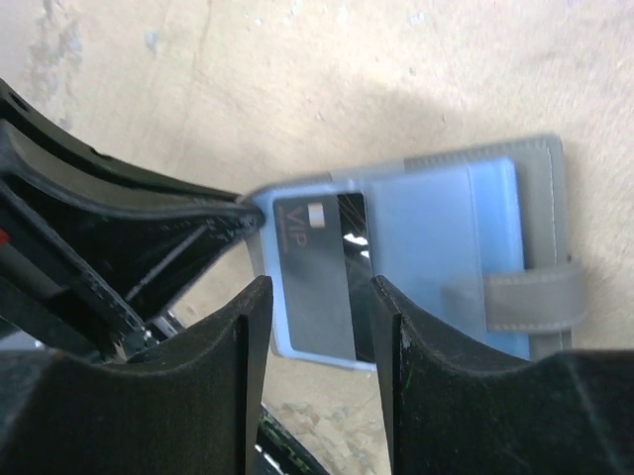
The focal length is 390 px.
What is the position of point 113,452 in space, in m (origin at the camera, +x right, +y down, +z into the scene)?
(-0.023, 0.023, 0.043)

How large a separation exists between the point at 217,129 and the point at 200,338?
0.180m

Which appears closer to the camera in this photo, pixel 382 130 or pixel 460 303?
pixel 460 303

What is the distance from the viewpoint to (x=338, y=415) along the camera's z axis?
0.221 metres

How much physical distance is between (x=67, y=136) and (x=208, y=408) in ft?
0.450

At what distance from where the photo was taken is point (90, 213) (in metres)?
0.134

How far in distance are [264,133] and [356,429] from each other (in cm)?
17.3

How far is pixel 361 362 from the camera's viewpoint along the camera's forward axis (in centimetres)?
19.4

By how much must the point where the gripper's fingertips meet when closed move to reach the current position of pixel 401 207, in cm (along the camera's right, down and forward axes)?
(3.4, -3.1, 1.6)

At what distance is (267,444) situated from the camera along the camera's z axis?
0.257 metres

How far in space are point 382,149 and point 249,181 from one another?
8.8 centimetres

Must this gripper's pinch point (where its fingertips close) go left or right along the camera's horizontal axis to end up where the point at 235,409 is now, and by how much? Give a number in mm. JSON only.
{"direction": "left", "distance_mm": 18}

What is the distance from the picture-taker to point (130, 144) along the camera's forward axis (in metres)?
0.294

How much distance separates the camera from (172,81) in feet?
0.829

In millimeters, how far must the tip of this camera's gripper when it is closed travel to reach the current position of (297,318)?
68

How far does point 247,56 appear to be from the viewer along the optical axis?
21.4cm

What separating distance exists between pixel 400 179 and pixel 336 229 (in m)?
0.040

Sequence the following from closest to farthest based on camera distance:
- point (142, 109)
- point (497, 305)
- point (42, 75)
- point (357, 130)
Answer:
point (497, 305) < point (357, 130) < point (142, 109) < point (42, 75)

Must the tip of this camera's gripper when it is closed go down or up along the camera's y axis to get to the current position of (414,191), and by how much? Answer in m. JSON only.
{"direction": "up", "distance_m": 0.037}

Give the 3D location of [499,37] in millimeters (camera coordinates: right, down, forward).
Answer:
(66, -77, 143)

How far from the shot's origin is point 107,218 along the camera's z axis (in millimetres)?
141

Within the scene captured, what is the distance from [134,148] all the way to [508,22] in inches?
10.24

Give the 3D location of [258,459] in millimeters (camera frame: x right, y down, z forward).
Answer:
(-45, 148, 263)

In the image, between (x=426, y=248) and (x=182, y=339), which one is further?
(x=426, y=248)

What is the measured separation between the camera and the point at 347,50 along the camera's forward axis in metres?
0.179

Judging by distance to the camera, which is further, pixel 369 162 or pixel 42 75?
pixel 42 75

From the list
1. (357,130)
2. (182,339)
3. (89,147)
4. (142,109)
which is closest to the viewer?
(182,339)
